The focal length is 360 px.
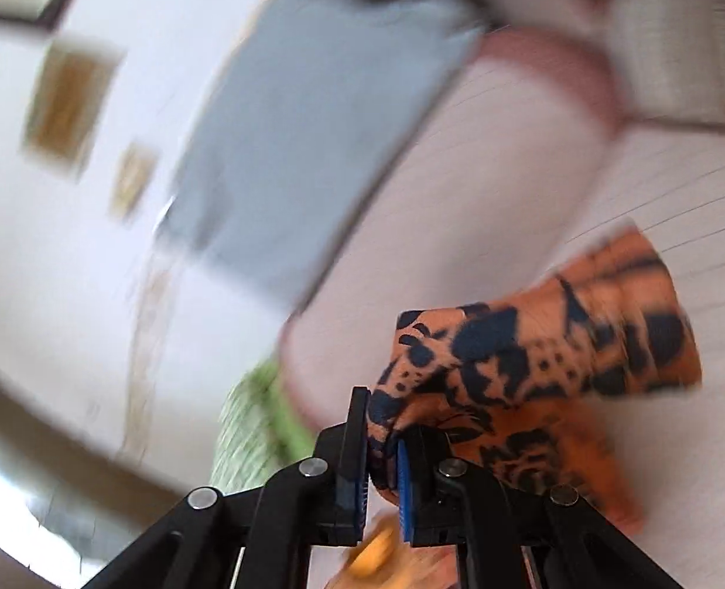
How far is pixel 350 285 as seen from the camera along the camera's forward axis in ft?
1.80

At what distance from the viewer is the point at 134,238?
0.75m

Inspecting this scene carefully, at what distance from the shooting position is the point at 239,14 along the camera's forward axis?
0.53m

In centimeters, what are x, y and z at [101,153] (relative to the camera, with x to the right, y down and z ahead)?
(-63.4, -34.2, 65.2)

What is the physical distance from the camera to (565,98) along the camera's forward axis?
0.36 metres

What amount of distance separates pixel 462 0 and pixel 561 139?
0.32 m

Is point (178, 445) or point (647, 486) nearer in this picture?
point (647, 486)

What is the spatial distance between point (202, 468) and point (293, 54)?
4.590 feet

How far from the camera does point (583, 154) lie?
37.2 cm

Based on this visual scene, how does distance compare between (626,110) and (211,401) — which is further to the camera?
(211,401)

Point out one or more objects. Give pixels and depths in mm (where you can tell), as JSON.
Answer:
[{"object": "bed", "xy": [723, 473]}, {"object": "grey pillow", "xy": [312, 151], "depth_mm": 538}, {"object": "dress", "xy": [518, 356]}]

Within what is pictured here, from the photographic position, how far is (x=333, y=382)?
575 mm

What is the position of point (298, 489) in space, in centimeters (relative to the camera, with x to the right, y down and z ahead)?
(-1.4, 4.0, 6.5)

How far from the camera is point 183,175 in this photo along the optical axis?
0.61 metres

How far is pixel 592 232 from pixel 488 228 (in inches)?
5.37

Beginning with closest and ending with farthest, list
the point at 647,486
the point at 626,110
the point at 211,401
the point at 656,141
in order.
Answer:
the point at 647,486
the point at 656,141
the point at 626,110
the point at 211,401

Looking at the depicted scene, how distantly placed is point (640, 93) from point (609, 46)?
0.11 m

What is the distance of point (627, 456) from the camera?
0.21m
